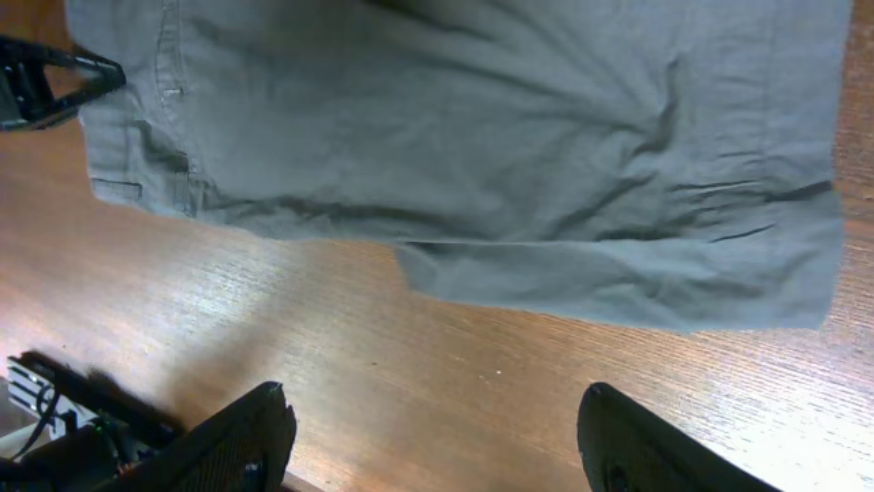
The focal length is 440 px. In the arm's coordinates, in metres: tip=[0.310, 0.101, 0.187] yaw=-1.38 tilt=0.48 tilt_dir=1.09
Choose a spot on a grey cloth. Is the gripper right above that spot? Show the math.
Grey cloth: at (575, 144)
Spot straight below the gripper: (553, 262)
Error right in the picture ≈ 0.010 m
Error up in the picture ≈ 0.070 m
Picture right, in the arm's axes = (cos(yaw), sin(yaw)) = (cos(-1.38), sin(-1.38)) = (0.190, -0.982)
Picture up, in the arm's axes = (-sin(yaw), cos(yaw)) = (0.982, 0.190)
Move = error right × picture right + error up × picture up = 0.010 × (0.190, -0.982) + 0.070 × (0.982, 0.190) = (0.071, 0.003) m
New position = tip + move = (0.310, 0.101) + (0.071, 0.003) = (0.381, 0.104) m
Distance to move = √(0.071² + 0.003²) = 0.071 m
Lined up (within 0.02 m)? 0.071 ≥ 0.02, so no
